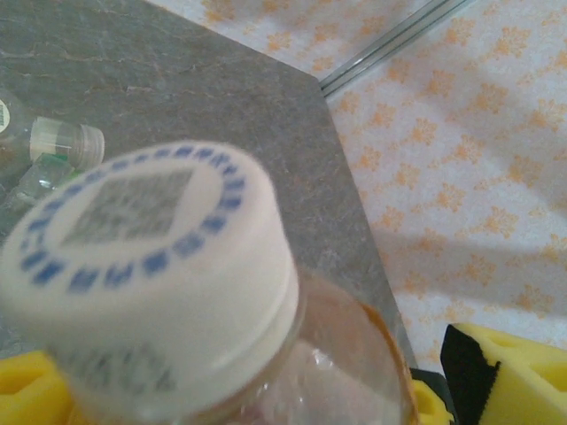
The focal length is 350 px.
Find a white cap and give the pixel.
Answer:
(143, 266)

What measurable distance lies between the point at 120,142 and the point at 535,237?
0.64 metres

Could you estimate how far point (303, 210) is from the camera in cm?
57.5

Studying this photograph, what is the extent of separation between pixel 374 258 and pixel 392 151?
229 millimetres

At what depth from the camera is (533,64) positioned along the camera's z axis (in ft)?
1.87

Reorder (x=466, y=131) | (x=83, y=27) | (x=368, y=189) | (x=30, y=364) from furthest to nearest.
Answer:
1. (x=368, y=189)
2. (x=466, y=131)
3. (x=83, y=27)
4. (x=30, y=364)

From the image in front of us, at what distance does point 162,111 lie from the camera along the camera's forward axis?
43.2 cm

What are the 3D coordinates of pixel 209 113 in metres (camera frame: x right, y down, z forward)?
(-0.098, -0.141, 0.491)

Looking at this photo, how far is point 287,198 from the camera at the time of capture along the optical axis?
1.816ft

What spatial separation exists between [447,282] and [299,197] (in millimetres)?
342

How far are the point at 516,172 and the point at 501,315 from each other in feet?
0.83

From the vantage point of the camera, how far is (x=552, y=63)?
0.56m

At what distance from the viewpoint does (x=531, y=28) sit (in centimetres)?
57.2

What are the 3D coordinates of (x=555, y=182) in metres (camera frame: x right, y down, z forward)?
(0.446, -0.049, 0.556)

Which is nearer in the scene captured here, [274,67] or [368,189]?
[274,67]

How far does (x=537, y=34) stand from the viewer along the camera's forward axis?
0.57 metres

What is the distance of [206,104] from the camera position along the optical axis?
0.49 m

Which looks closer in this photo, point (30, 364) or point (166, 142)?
point (30, 364)
